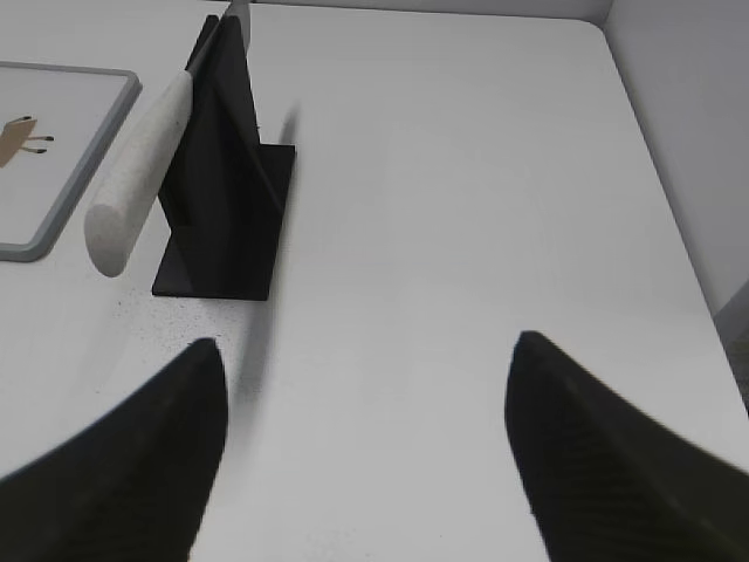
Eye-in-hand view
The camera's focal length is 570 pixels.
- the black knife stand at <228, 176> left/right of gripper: left
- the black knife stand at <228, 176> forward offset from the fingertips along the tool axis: 27.6 centimetres
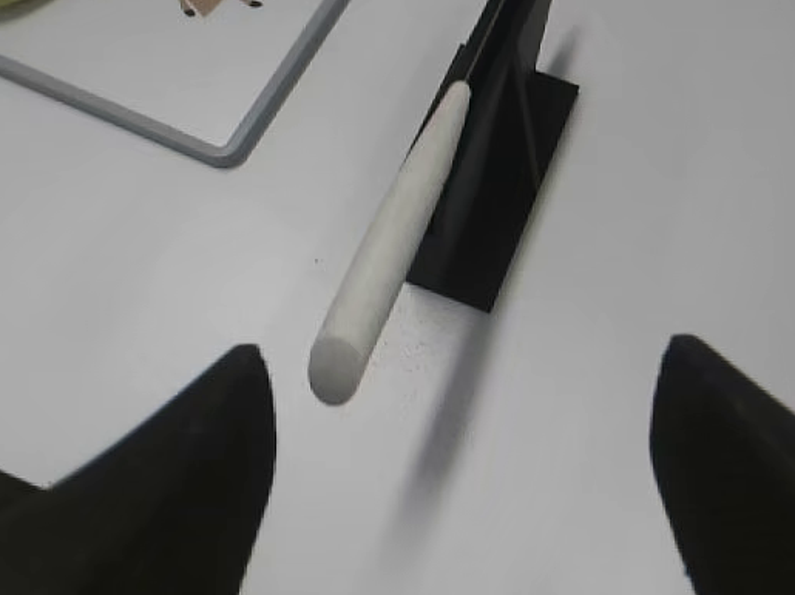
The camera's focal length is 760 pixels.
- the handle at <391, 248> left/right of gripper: left
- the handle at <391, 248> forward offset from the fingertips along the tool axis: 13.3 centimetres
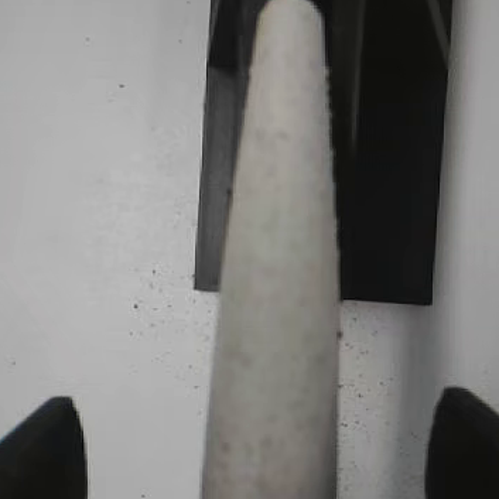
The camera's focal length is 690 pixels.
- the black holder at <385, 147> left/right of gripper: right
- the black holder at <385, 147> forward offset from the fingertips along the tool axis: 12.3 centimetres
